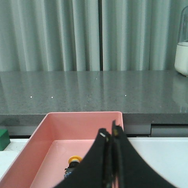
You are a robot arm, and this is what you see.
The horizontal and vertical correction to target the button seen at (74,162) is 8.9 cm to the left and 27.4 cm down.
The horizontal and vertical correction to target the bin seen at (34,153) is 19.2 cm to the left and 25.8 cm down.
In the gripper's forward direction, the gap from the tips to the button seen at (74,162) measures 29.7 cm.
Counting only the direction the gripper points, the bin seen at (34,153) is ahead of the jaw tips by 31.1 cm.
